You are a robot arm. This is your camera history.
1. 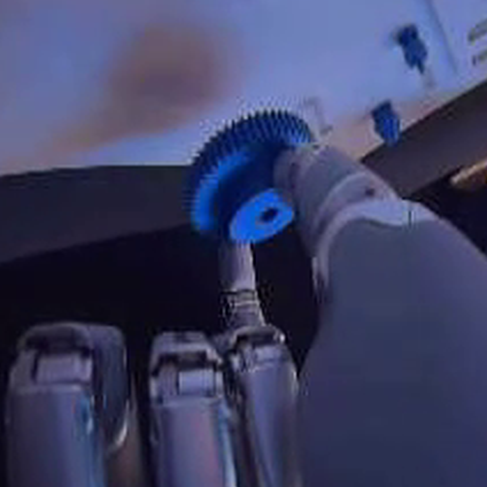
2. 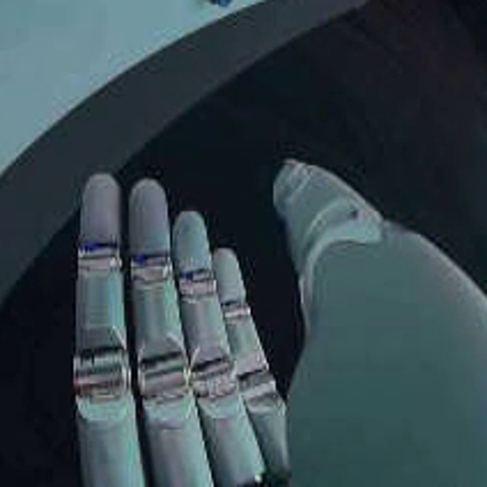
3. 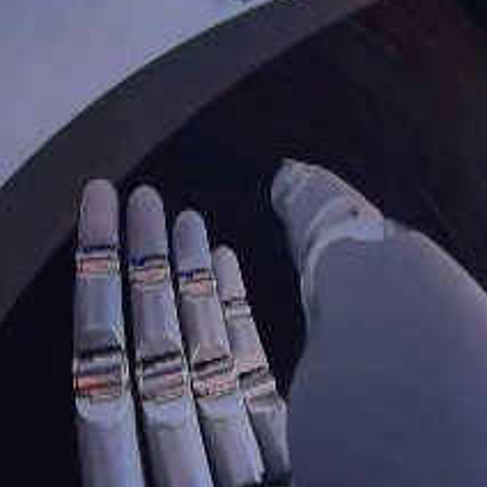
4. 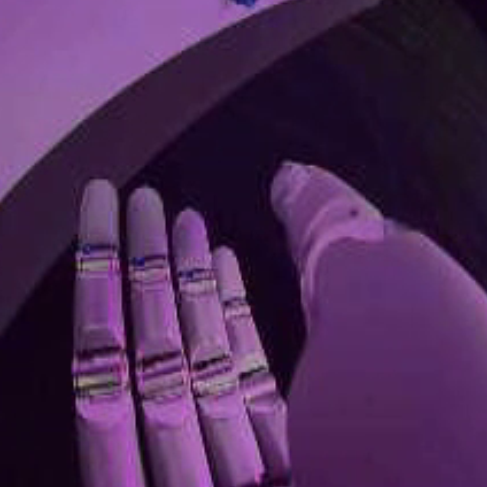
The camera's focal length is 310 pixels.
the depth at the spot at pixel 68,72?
0.171 meters.

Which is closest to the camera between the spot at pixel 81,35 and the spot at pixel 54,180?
The spot at pixel 81,35.

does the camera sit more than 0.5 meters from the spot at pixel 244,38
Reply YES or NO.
NO.

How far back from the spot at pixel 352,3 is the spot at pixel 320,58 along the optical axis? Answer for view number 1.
0.035 meters.

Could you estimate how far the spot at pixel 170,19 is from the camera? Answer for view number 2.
0.239 meters.

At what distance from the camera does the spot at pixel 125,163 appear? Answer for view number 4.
0.313 meters.

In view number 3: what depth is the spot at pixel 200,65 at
0.321 meters.

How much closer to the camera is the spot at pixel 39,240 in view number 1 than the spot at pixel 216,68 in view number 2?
0.152 meters.

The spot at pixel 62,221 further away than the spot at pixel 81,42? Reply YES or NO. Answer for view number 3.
YES.

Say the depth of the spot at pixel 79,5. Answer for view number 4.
0.146 meters.

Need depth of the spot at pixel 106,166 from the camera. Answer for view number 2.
0.317 meters.

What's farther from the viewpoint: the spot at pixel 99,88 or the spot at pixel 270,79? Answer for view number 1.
The spot at pixel 270,79.

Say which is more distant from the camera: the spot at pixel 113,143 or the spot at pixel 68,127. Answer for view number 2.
The spot at pixel 113,143.

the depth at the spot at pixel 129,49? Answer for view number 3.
0.211 meters.

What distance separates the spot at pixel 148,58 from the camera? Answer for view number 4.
0.229 meters.

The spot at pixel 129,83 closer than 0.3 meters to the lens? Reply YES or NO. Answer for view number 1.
YES.

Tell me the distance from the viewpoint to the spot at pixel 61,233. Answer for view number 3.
0.284 meters.

